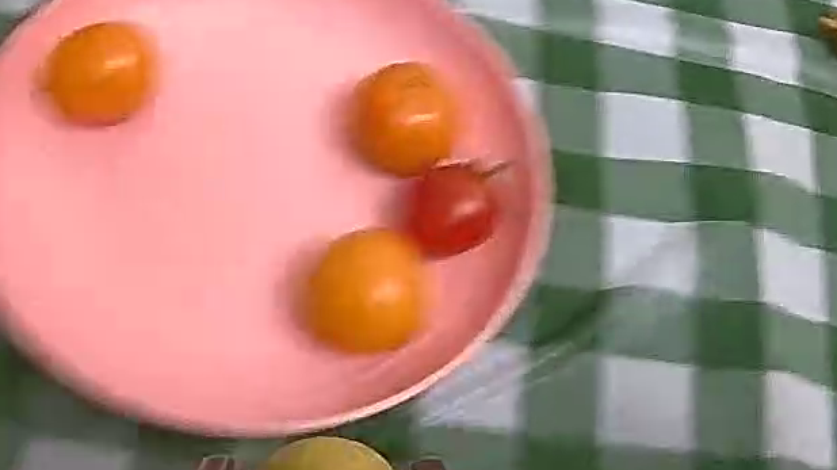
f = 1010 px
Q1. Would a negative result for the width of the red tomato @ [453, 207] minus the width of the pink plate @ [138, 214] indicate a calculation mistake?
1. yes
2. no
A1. 2

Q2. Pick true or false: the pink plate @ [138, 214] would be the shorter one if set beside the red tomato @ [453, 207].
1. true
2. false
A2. 2

